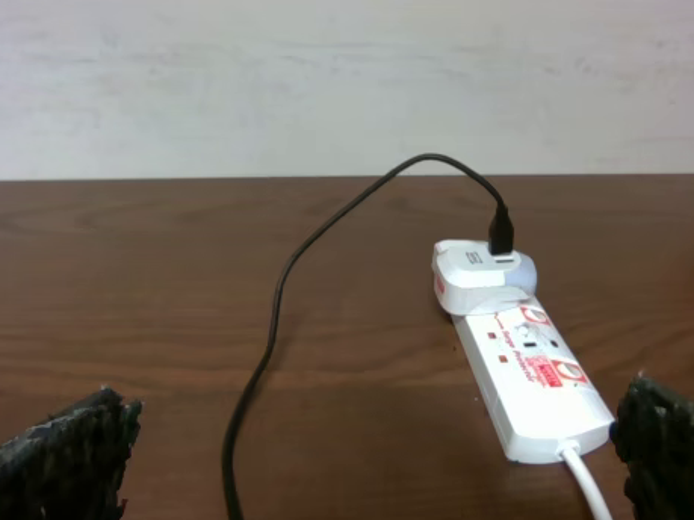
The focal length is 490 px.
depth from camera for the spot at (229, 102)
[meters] 0.565m
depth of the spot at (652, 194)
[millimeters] 583mm
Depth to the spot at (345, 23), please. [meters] 0.529m
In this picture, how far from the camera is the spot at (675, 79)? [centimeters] 58.3cm
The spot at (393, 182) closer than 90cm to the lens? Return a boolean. true
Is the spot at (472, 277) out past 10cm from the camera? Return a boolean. true
